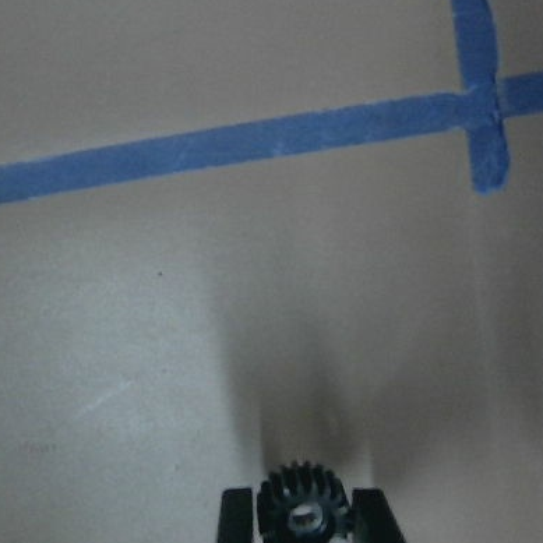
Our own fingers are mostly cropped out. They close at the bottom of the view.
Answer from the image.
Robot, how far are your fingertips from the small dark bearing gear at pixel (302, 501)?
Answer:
0.7 inches
